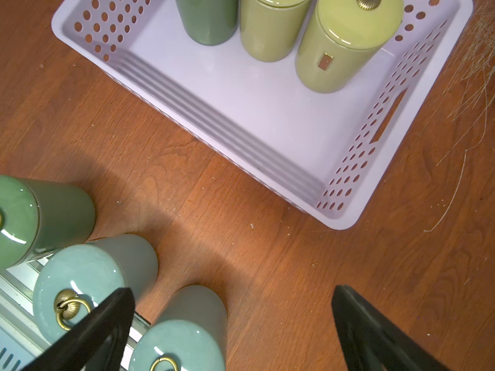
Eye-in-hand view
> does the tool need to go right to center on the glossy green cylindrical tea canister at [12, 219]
Nope
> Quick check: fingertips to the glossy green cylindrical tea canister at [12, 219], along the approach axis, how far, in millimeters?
80
